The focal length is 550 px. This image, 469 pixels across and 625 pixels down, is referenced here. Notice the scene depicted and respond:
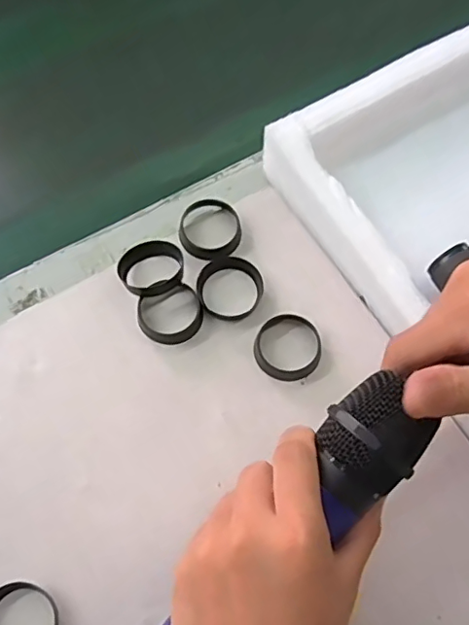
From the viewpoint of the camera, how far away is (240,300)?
1.227 ft

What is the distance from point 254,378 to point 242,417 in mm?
27

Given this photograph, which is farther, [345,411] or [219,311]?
[219,311]

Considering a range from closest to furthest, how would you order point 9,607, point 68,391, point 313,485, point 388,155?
1. point 313,485
2. point 9,607
3. point 68,391
4. point 388,155

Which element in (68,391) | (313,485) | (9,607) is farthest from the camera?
(68,391)

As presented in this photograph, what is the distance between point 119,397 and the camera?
0.346 metres

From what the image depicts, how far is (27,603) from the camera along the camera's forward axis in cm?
29.3

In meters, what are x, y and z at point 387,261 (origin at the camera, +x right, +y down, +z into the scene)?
(0.093, -0.029, 0.338)

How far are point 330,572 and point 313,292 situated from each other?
0.199 metres

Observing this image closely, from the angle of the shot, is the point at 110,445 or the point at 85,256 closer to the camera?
the point at 110,445

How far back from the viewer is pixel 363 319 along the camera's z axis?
1.194 feet

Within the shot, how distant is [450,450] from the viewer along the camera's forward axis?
1.056ft

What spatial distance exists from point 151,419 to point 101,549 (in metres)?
0.083

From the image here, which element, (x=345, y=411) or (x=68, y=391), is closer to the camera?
(x=345, y=411)

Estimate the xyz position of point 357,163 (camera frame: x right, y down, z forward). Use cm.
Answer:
(8.3, -9.8, 38.5)

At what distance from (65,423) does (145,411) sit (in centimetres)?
5.1

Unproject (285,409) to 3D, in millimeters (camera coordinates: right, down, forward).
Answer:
(32, 63, 342)

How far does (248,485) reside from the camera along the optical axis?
25.1 cm

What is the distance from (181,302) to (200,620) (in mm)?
206

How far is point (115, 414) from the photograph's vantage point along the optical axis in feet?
1.121

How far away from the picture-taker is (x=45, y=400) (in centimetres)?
34.6

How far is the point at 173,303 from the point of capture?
372 mm

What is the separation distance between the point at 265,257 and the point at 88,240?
127 mm
